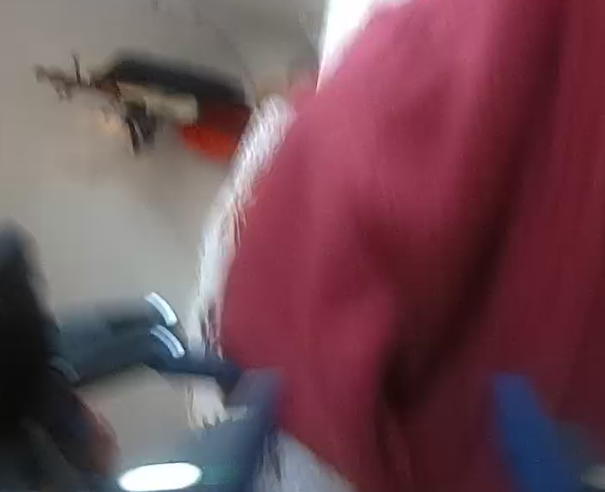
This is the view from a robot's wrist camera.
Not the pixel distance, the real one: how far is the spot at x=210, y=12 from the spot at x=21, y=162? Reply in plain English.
A straight line from the spot at x=210, y=12 to the spot at x=21, y=162 would be 1.48 meters long.
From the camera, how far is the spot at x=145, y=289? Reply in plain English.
From the viewpoint of this photo, the spot at x=145, y=289 is 2.91 meters away.
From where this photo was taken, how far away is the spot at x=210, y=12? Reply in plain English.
The z-distance from the camera to the spot at x=210, y=12 is 3.00 meters.
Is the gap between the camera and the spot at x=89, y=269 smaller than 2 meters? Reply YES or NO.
NO
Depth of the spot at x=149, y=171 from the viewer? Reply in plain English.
The camera's distance to the spot at x=149, y=171 comes out to 2.91 meters.
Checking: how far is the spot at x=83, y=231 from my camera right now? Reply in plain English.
From where the picture was taken, the spot at x=83, y=231 is about 2.77 meters away.
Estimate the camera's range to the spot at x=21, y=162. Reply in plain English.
The image puts the spot at x=21, y=162 at a depth of 2.62 meters.
